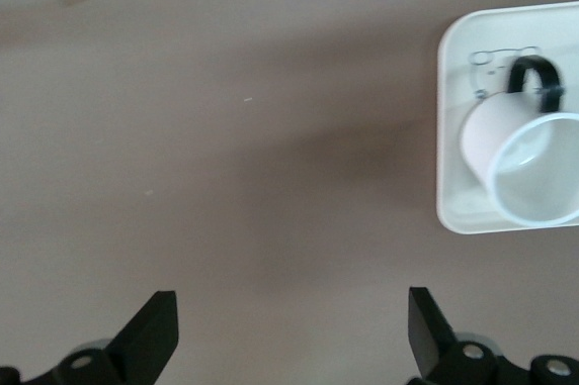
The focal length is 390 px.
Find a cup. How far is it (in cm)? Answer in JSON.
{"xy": [540, 168], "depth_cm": 38.2}
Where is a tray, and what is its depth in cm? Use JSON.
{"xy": [461, 96], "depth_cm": 35.3}
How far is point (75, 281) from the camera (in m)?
0.440
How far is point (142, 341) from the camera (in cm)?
12.0
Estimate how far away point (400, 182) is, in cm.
38.8
